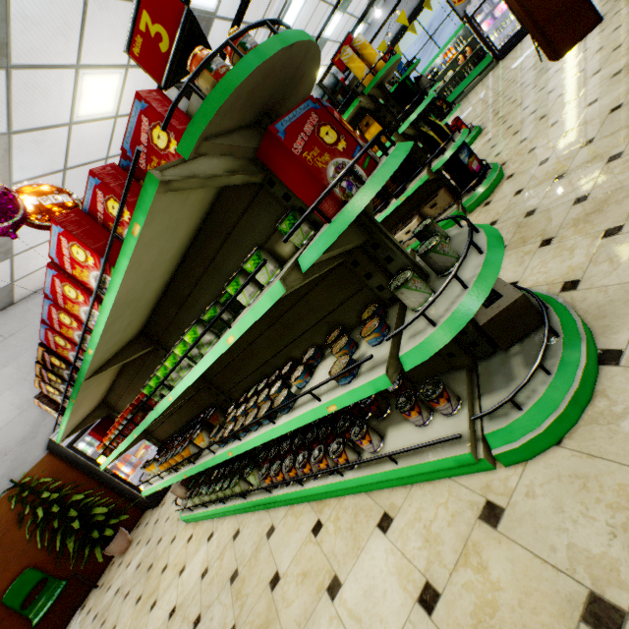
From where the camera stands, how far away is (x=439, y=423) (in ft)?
5.73

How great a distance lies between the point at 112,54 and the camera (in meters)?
4.47

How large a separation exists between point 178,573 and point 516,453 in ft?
12.2

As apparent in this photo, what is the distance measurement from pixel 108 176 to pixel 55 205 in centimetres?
213

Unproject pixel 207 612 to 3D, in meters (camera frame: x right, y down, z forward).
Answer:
(-0.84, 2.34, 2.47)

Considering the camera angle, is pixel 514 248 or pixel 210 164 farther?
pixel 514 248

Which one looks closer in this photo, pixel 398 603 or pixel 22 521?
pixel 398 603

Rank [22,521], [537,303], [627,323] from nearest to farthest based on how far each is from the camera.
[627,323]
[537,303]
[22,521]

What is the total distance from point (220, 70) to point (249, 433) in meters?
2.04

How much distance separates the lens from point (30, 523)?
16.7 ft

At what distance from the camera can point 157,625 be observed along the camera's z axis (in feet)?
9.63

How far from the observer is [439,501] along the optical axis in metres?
1.59

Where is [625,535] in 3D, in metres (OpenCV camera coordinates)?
(1.00, 0.71, 1.01)

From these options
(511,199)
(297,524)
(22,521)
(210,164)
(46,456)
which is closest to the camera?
(210,164)

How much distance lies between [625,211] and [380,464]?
2180 millimetres

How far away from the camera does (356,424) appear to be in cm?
207

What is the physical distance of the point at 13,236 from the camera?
2.64m

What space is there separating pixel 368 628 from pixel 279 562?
973 millimetres

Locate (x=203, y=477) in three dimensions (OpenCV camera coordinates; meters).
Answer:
(-1.36, 2.00, 3.87)

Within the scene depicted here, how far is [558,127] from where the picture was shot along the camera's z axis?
364cm

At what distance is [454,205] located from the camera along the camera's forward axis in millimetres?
4113

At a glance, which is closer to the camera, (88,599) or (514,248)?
(514,248)

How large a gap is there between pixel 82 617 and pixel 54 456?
8.95 feet
